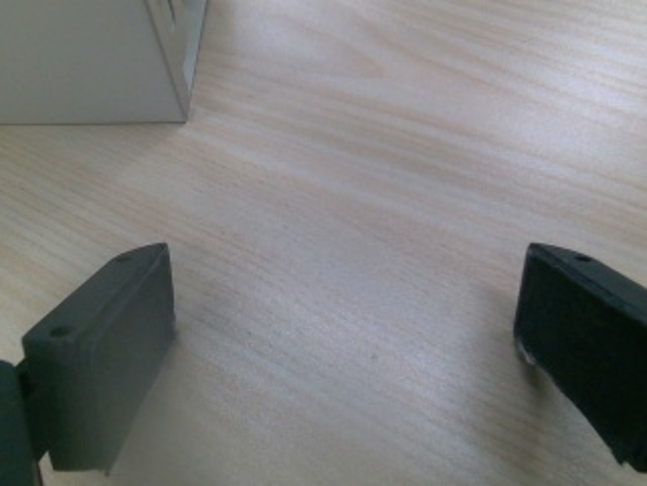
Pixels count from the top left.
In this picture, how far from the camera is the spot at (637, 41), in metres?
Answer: 0.160
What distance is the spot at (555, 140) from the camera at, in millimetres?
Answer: 138
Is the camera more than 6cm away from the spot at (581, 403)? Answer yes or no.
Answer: yes
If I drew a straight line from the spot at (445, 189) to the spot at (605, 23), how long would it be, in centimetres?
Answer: 10.2
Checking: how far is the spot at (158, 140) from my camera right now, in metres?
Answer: 0.134
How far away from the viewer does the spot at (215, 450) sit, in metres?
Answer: 0.094
